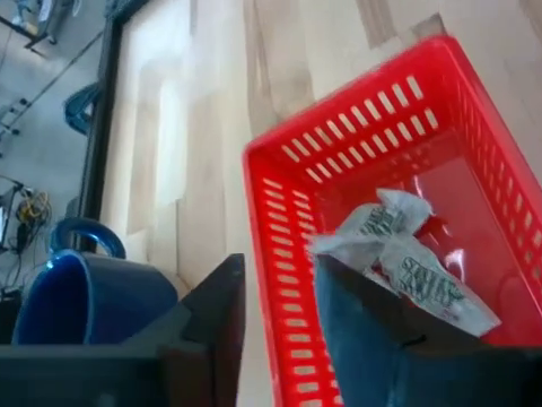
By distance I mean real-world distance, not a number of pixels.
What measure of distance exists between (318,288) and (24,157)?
3.76 metres

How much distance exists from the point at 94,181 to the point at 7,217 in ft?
9.24

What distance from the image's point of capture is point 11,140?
11.342 ft

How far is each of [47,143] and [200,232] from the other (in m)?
3.18

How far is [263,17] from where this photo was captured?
0.33 meters

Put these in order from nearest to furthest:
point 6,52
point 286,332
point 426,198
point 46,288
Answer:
point 286,332, point 426,198, point 46,288, point 6,52

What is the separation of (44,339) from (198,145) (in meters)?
0.19

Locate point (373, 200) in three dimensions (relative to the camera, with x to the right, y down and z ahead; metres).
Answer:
(0.057, -0.002, 0.209)

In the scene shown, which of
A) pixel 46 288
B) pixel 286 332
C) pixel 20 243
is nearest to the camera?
pixel 286 332

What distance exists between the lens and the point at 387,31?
0.24 metres

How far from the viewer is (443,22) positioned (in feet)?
0.72

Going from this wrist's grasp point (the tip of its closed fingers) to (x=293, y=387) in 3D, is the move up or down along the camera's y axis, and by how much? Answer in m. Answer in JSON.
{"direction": "down", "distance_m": 0.058}

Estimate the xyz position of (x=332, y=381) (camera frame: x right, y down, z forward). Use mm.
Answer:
(29, 84, 172)

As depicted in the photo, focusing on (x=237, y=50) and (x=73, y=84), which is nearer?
(x=237, y=50)

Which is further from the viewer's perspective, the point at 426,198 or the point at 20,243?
the point at 20,243

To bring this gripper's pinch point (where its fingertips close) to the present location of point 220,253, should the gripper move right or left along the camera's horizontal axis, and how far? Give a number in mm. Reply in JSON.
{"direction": "left", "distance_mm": 41}

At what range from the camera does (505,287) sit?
16.2 cm

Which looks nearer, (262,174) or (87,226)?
(262,174)

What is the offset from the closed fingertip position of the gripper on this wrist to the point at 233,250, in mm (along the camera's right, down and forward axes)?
(-31, 14, 154)

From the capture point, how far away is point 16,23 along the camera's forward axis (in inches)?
135.53

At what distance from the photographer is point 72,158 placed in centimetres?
251.8

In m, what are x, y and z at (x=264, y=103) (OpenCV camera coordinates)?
(-0.006, -0.079, 0.290)

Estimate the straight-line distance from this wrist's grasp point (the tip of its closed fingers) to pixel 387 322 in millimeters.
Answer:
47

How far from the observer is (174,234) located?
1.009ft

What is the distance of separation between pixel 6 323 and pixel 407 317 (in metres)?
2.65

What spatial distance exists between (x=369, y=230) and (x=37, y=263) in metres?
2.75

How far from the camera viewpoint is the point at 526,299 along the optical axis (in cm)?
15.7
